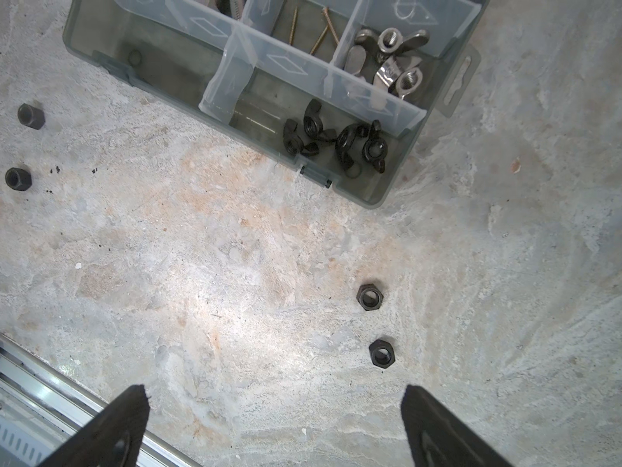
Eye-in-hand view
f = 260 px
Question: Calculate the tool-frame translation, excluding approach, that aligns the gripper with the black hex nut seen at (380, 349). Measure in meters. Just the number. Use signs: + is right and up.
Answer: 0.103, -0.099

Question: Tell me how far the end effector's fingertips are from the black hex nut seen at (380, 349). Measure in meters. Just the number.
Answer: 0.185

